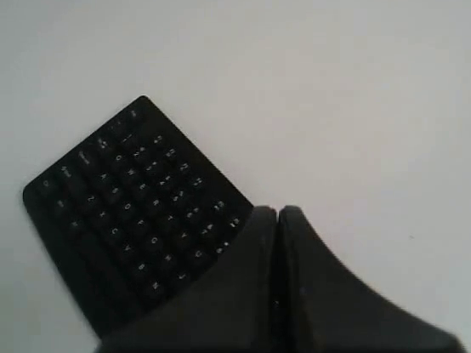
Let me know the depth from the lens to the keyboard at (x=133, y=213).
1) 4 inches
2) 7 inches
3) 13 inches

3)

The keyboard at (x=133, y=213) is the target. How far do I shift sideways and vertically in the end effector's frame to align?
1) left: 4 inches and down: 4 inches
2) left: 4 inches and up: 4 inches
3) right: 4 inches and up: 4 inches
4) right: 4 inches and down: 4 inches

1)

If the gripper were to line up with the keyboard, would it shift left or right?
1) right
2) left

2)

